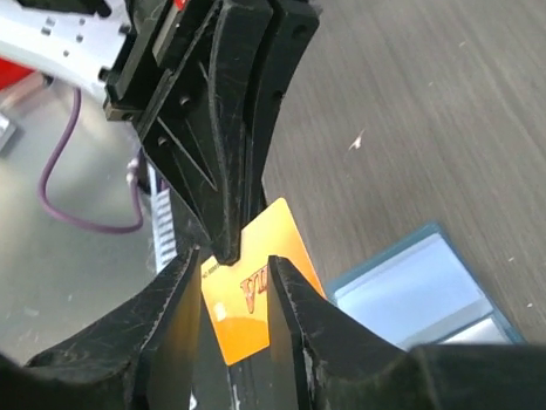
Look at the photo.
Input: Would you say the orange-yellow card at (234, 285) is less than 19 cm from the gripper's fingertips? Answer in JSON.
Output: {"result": true}
